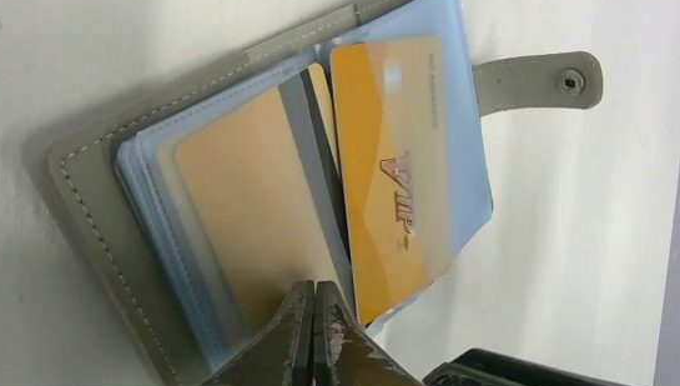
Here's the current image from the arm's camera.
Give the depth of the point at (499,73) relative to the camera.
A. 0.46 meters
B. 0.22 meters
B. 0.22 meters
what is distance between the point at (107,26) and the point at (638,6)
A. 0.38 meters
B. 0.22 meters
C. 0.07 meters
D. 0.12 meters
A. 0.38 meters
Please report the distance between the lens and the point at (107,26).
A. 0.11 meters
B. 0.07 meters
A. 0.11 meters
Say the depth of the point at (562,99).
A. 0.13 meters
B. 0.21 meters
B. 0.21 meters
